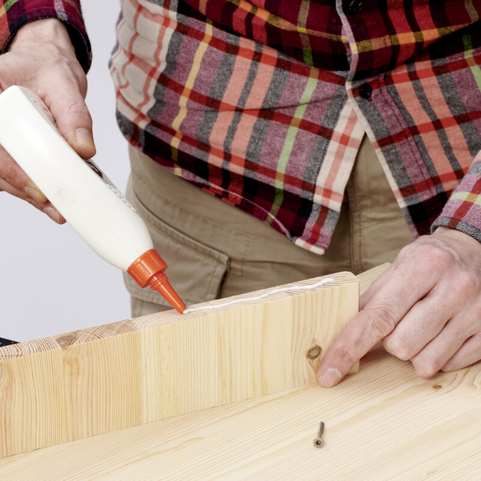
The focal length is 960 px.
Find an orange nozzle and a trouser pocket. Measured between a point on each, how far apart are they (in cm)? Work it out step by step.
Orange nozzle: pixel (155, 277), depth ≈ 94.1 cm
Trouser pocket: pixel (187, 257), depth ≈ 135.3 cm
Offset in the image plane ≈ 1.5 cm
Depth offset = 135.3 - 94.1 = 41.2 cm
Straight-line distance = √(offset in the image plane² + depth offset²) = √(1.5² + 41.2²) = 41.2 cm
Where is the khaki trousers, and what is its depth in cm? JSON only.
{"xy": [252, 244], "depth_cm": 130.5}
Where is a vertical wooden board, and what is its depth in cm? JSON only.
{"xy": [240, 348], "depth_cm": 97.4}
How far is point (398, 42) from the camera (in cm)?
113.4
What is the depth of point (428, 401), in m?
0.982
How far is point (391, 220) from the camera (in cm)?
126.4
